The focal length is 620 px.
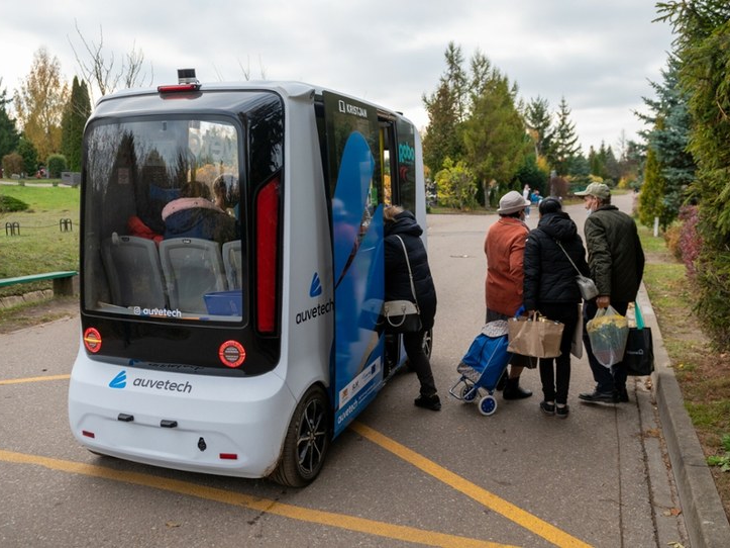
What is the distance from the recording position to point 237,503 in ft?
12.8

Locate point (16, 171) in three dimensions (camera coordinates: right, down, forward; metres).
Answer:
(-30.50, -8.98, 54.56)

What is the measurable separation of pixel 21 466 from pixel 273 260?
97.3 inches

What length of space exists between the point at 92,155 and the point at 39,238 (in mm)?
14069

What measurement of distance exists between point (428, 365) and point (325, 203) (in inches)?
81.4

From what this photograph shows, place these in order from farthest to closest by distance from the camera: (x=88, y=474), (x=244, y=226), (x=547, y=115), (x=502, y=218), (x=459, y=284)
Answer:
(x=547, y=115) > (x=459, y=284) > (x=502, y=218) > (x=88, y=474) > (x=244, y=226)

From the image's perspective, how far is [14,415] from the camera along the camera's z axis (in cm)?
537

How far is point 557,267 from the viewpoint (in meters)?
5.09

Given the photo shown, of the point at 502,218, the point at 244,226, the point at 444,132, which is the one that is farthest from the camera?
the point at 444,132

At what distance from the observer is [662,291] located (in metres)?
10.4

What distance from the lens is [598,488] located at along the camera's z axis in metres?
4.09

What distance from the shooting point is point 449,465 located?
4.43 m

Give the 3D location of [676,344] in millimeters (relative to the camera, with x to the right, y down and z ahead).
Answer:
(3549, 798, 7049)

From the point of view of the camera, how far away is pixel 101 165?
3.93 m

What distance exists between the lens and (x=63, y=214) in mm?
24214

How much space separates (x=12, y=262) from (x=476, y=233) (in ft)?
53.6

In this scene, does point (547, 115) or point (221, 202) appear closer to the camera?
point (221, 202)

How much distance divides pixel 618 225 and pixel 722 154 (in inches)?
38.0

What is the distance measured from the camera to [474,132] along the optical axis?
40.8 meters

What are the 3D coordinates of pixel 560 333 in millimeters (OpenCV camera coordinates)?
(1568, 472, 4965)

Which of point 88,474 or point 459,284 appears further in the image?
point 459,284

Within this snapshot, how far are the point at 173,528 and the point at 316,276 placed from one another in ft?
5.63

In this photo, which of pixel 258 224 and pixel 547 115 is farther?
pixel 547 115
